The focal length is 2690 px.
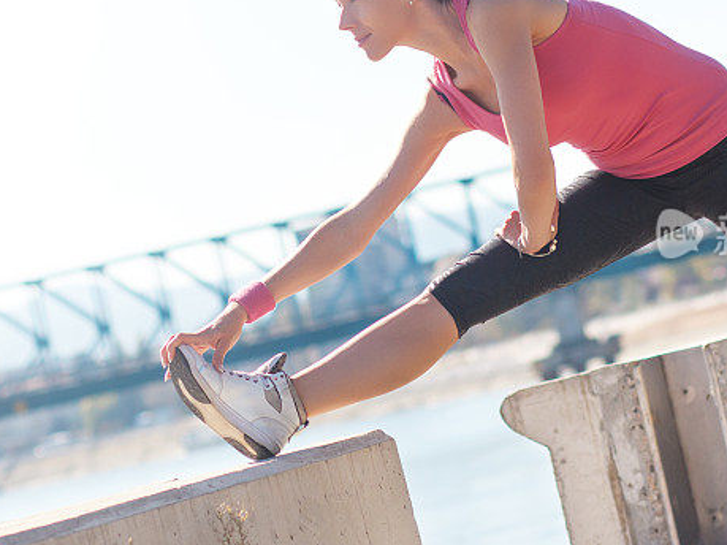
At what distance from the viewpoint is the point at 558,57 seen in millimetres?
5044

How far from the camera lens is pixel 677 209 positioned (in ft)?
18.2

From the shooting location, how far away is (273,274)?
5.78 metres

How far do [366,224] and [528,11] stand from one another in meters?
1.12

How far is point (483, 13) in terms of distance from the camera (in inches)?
190

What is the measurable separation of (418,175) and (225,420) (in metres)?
0.97

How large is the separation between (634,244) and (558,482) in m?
2.57

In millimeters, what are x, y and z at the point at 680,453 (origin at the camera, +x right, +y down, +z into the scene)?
(948, 543, 8068)

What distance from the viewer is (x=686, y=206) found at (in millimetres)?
5473

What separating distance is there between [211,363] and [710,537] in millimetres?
2973

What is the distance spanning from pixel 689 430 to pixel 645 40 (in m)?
3.01

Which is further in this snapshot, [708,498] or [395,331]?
[708,498]

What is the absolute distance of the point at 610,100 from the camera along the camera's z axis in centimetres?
515

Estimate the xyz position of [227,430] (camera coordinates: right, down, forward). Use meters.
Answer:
(-0.27, 0.31, 5.32)

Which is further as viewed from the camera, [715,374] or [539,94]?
[715,374]

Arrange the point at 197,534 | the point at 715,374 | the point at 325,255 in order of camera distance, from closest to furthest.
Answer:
the point at 197,534, the point at 325,255, the point at 715,374

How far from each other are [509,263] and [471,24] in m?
0.73

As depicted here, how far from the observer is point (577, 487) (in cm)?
802

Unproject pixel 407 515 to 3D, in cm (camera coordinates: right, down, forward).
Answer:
(9, 47, 519)

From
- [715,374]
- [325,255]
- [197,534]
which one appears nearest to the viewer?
[197,534]

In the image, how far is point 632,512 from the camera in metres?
7.85

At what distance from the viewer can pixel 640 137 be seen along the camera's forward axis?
5253mm

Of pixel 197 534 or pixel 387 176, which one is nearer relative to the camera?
pixel 197 534
